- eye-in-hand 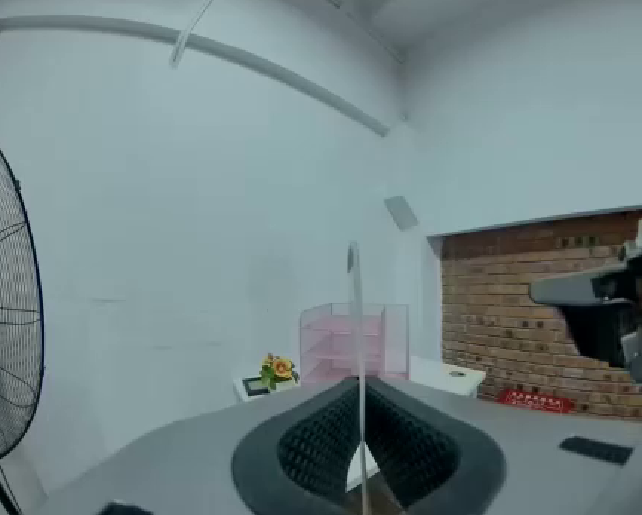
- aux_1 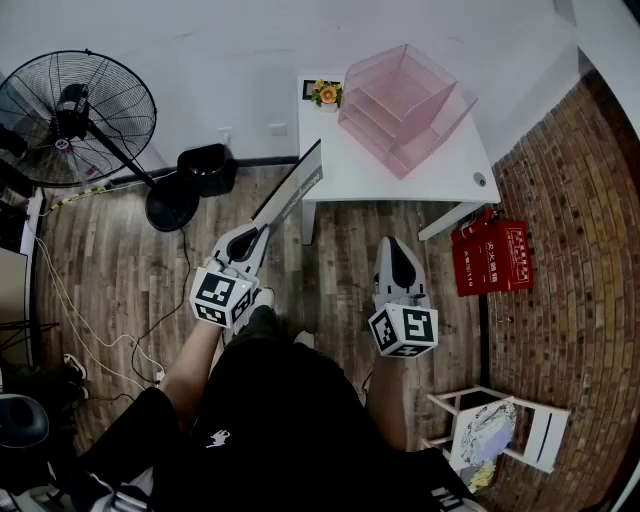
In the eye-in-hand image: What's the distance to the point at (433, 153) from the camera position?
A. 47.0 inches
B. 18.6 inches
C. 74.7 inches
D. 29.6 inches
A
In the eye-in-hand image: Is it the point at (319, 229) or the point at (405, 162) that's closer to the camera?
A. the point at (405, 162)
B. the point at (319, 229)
B
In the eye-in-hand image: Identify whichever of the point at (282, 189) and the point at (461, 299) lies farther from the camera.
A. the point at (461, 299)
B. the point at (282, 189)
A
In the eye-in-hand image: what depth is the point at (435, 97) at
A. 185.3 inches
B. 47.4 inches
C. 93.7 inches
B
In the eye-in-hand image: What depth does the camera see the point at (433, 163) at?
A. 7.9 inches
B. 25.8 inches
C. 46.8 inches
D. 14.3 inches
C
